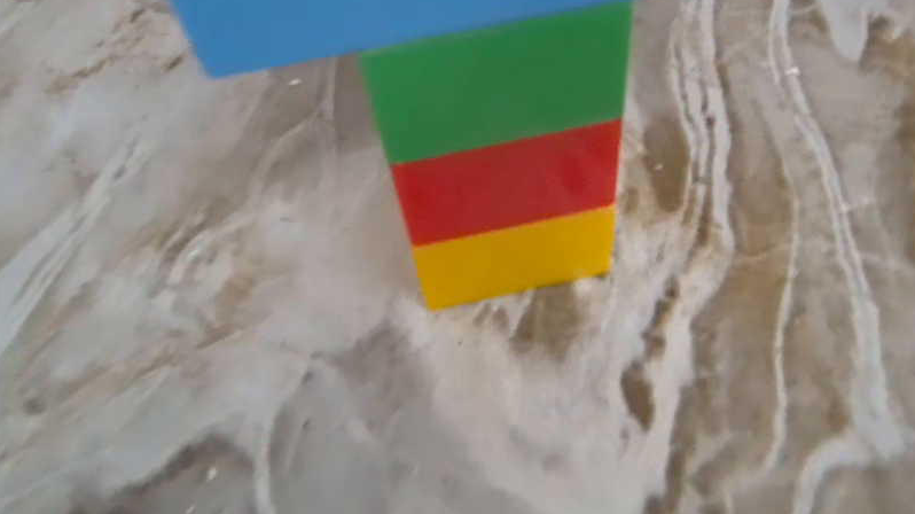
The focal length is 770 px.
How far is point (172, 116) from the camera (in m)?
0.157
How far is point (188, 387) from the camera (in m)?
0.126
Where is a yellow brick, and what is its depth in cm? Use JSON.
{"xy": [546, 251], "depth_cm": 12.3}
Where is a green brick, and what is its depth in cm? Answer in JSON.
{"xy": [523, 79], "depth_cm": 9.3}
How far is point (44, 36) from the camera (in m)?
0.172
